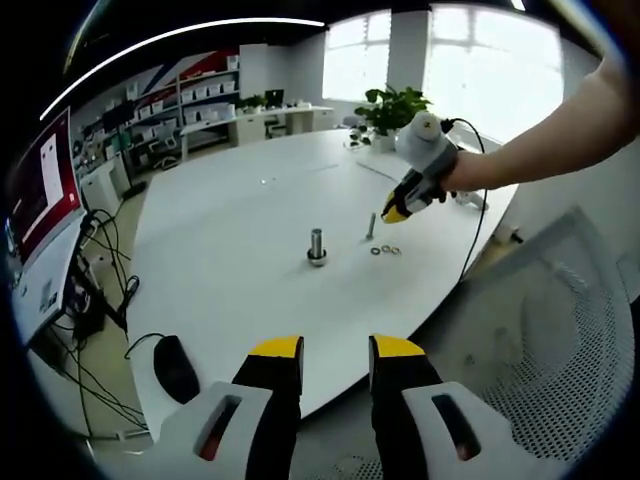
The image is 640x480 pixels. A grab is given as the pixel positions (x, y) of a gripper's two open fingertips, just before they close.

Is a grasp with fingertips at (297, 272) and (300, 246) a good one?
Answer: No

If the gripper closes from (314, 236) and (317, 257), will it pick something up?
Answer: Yes

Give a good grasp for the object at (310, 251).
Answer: [[304, 240], [327, 254]]

